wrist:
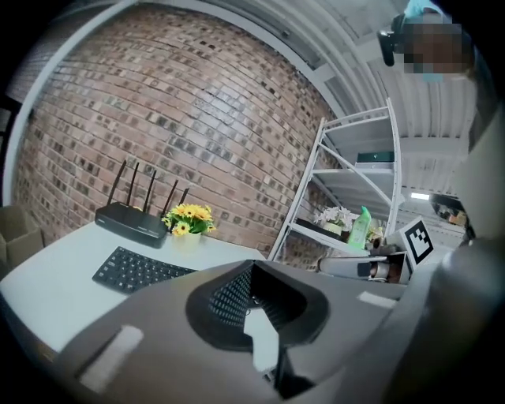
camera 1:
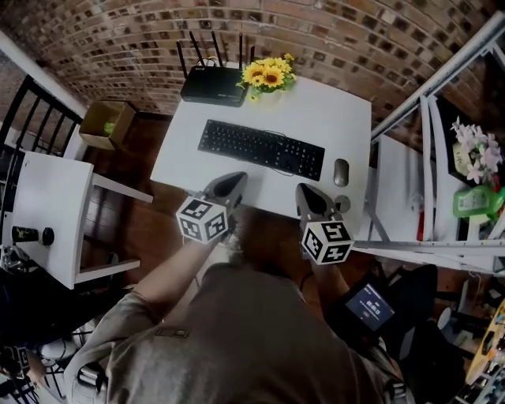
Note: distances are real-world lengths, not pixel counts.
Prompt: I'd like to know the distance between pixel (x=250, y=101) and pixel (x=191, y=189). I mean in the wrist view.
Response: Roughly 25.0 inches.

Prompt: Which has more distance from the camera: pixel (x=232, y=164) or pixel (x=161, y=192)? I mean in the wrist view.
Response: Pixel (x=232, y=164).

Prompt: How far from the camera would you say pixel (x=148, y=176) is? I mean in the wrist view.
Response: Roughly 18.0 inches.

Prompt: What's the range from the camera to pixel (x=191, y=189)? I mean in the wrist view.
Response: Roughly 22.0 inches.

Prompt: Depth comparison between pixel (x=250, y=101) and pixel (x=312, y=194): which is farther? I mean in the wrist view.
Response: Pixel (x=312, y=194).

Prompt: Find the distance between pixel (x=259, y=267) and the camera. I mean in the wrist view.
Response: Roughly 3.8 inches.

